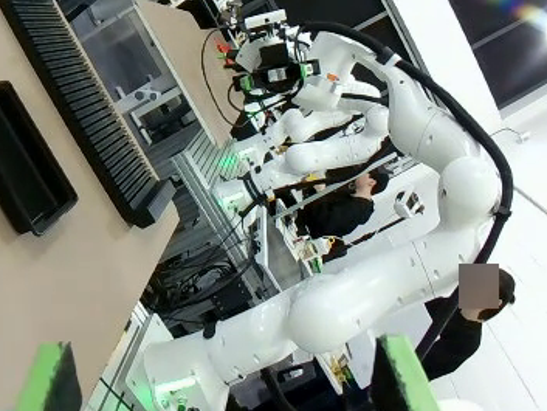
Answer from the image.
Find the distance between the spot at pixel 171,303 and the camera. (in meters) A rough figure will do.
2.42 meters
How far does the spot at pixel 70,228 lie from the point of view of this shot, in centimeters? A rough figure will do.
73 centimeters
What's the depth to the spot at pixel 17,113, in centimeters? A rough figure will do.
67 centimeters
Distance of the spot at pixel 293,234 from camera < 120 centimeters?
no
